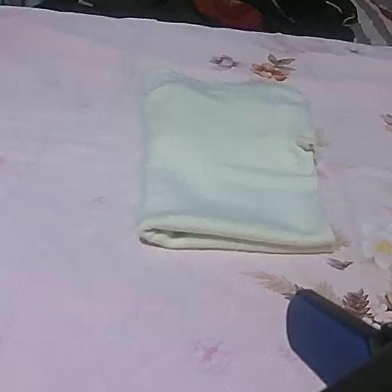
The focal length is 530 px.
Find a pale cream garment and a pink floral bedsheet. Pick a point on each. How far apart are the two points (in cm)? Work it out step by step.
Pale cream garment: at (234, 161), depth ≈ 51.0 cm
Pink floral bedsheet: at (3, 183), depth ≈ 53.4 cm
Offset in the image plane ≈ 23.3 cm
Depth offset = 53.4 - 51.0 = 2.4 cm
Total distance = sqrt(offset in the image plane^2 + depth offset^2) = sqrt(23.3^2 + 2.4^2) = 23.4 cm
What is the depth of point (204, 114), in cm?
57.3
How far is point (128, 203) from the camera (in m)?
0.502
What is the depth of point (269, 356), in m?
0.352
